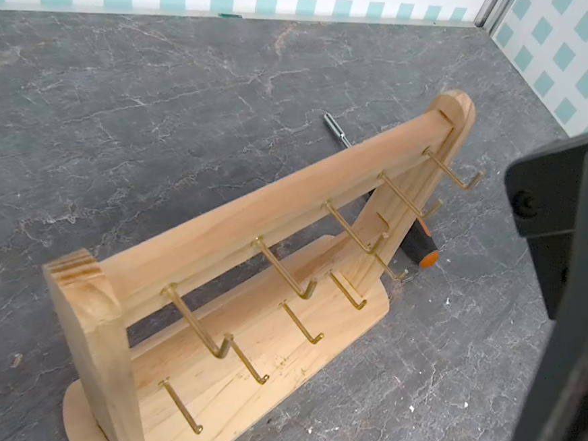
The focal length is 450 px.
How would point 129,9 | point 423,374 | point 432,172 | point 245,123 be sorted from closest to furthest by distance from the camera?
point 432,172 → point 423,374 → point 245,123 → point 129,9

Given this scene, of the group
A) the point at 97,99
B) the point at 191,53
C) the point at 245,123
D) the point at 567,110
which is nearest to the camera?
the point at 97,99

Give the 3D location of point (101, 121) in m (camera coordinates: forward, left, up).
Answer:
(0.436, 0.165, 0.078)

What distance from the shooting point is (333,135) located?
0.512 m

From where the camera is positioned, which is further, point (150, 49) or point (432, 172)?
point (150, 49)

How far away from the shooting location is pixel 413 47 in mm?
670

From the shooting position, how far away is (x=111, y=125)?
43.7 centimetres

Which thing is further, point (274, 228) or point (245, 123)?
point (245, 123)

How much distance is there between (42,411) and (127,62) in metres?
0.324

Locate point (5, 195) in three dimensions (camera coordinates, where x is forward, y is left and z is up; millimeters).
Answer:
(371, 211, 14)

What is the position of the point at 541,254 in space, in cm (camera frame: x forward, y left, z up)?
(11.2, -6.6, -0.8)

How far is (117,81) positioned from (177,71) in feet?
0.200

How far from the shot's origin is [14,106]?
0.422m

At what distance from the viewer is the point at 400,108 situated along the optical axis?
0.576 m

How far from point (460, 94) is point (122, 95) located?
32.9 centimetres

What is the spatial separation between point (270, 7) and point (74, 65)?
287 mm

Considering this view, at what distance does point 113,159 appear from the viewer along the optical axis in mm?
416

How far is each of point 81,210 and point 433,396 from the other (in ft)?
1.033

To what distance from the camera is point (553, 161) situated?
102 millimetres

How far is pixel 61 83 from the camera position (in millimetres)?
452

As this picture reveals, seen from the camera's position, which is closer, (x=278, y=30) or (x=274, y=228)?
(x=274, y=228)

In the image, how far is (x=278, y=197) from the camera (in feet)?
0.638

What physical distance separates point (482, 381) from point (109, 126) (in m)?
0.394
